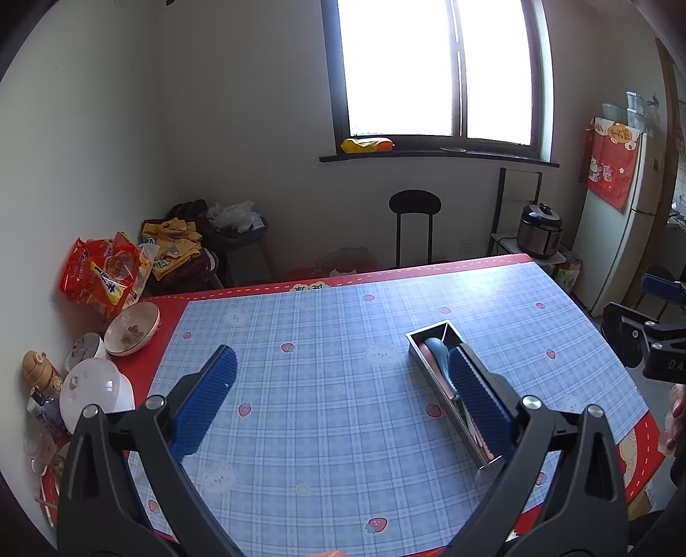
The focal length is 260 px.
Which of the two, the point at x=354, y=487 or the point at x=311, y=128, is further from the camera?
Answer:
the point at x=311, y=128
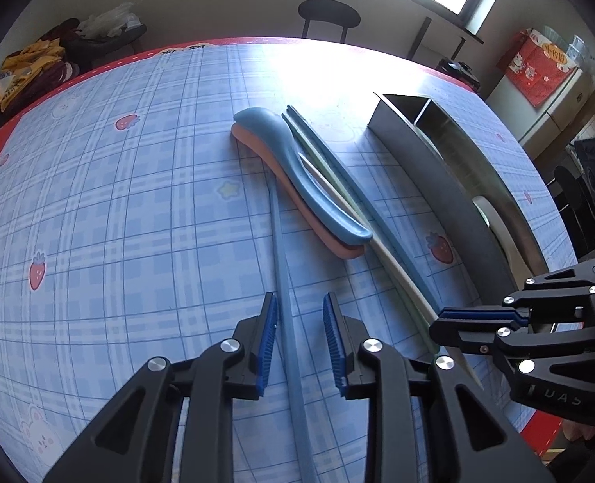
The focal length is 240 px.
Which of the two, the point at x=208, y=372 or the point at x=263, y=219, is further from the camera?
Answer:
the point at x=263, y=219
